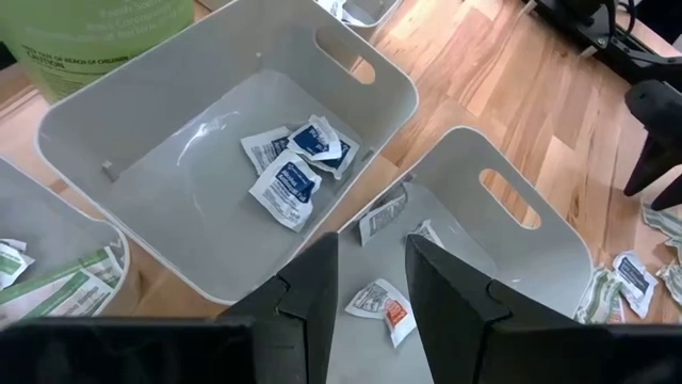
(1) left or right for the pale green wipes canister
(A) right
(B) left
Solution: (B)
(2) the green-white strip located at (29, 286) less than 9 cm from the end effector fingertips
(A) No
(B) Yes
Solution: (A)
(3) How much approach distance remains between the fingertips and the pale green wipes canister?
(A) 19 cm
(B) 9 cm
Solution: (B)
